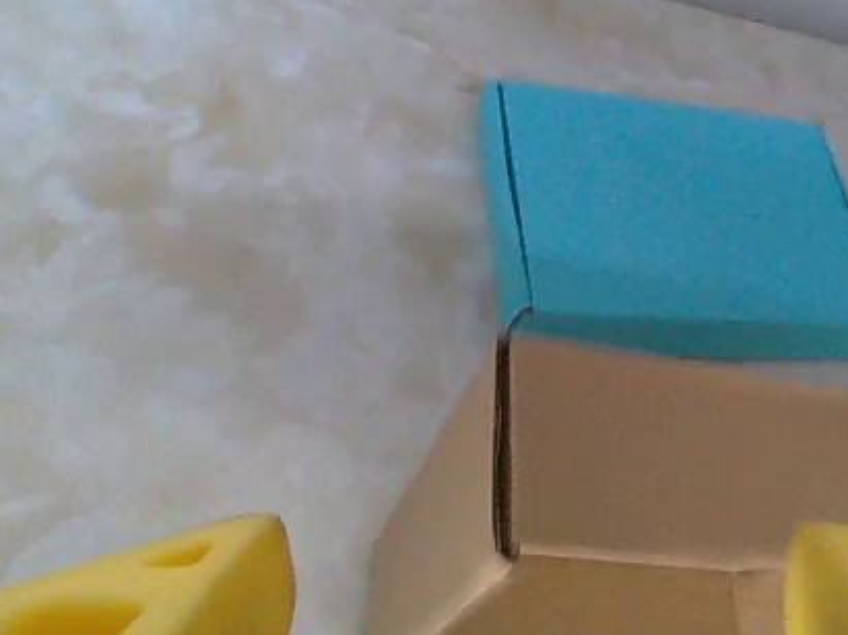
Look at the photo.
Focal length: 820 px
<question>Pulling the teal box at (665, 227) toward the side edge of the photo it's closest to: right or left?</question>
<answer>Right.</answer>
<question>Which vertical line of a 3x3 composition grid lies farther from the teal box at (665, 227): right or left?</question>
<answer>Left.</answer>
